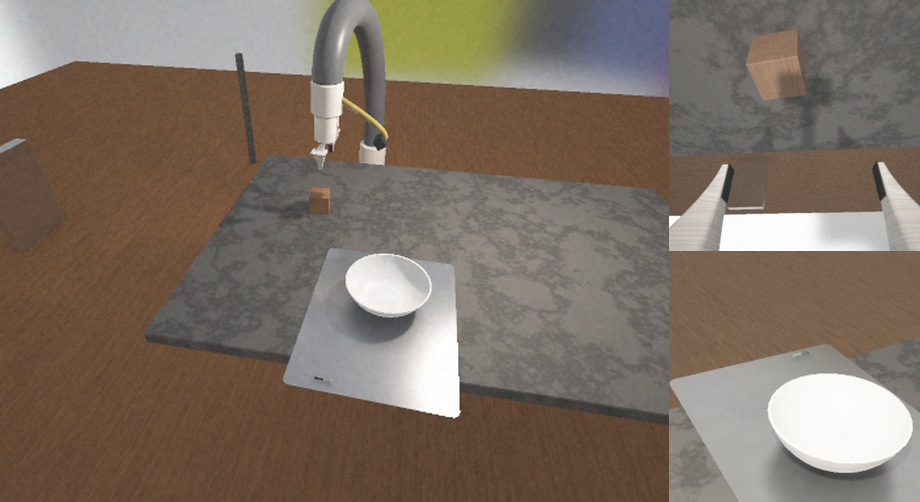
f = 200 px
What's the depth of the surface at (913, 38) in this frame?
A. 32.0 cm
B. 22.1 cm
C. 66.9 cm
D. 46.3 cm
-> B. 22.1 cm
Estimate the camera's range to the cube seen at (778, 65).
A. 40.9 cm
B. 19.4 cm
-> B. 19.4 cm
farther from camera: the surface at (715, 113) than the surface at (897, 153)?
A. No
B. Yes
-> A. No
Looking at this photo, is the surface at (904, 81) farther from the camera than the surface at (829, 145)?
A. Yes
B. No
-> B. No
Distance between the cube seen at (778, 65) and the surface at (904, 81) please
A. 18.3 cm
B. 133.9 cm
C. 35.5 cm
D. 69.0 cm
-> A. 18.3 cm
